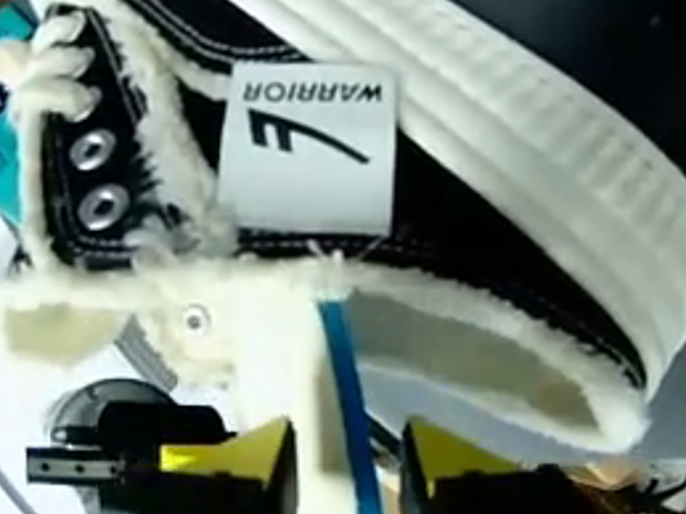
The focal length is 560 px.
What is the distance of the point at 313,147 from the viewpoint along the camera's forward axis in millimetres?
108

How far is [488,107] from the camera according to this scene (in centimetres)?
10.6

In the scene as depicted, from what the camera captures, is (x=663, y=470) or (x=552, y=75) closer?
(x=552, y=75)

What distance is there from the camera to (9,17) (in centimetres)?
48.8

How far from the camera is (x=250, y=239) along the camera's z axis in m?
0.107

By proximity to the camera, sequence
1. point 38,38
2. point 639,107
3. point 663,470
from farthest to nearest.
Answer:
point 663,470 > point 38,38 > point 639,107

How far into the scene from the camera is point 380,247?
105 millimetres

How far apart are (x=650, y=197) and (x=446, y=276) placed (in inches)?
1.85

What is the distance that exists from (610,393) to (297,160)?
0.080 meters

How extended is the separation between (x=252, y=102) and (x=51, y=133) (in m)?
0.055

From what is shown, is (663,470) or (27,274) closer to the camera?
(27,274)

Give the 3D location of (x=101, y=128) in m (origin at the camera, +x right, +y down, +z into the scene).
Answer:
(-0.057, -0.030, 0.121)

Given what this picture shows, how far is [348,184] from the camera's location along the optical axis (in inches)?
4.21

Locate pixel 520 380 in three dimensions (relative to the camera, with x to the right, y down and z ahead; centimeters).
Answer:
(4.4, 3.1, 13.2)

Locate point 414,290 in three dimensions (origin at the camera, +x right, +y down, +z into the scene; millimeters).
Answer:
(13, 6, 103)

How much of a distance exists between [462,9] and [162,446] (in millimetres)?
215

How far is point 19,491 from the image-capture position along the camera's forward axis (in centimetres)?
299.3

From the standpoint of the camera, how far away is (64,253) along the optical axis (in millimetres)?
103

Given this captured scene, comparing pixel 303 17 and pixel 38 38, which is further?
pixel 38 38

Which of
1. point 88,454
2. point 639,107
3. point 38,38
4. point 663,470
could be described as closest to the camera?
point 639,107

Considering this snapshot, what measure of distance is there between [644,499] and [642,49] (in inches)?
109.57

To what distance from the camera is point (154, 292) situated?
0.101 m

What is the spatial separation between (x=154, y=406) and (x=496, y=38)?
0.771 feet
